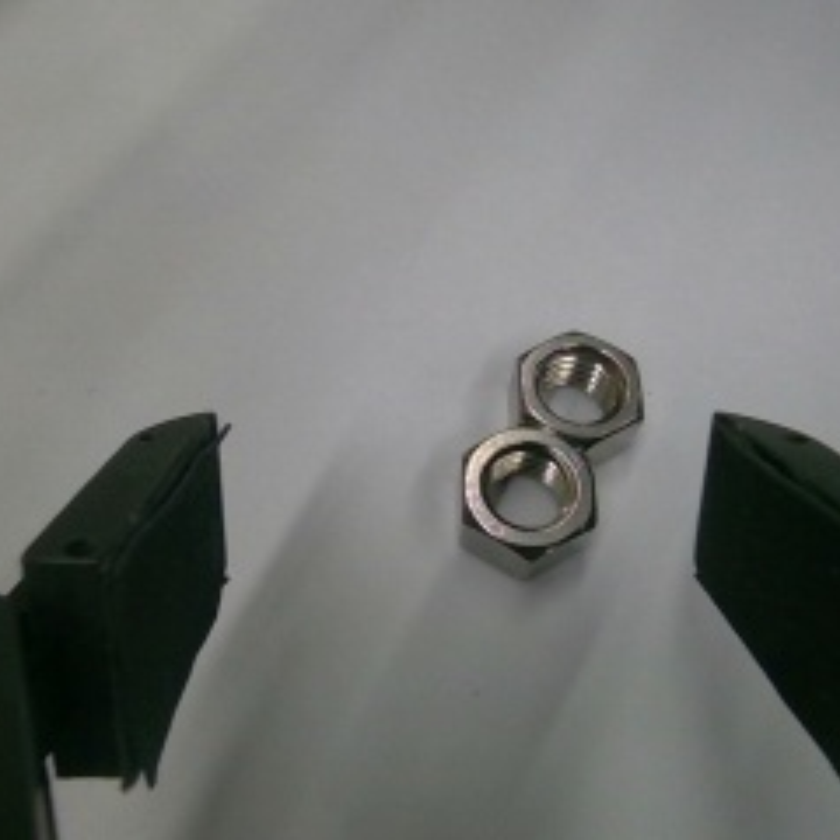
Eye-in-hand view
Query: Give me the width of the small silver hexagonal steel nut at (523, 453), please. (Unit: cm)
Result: 2.0 cm
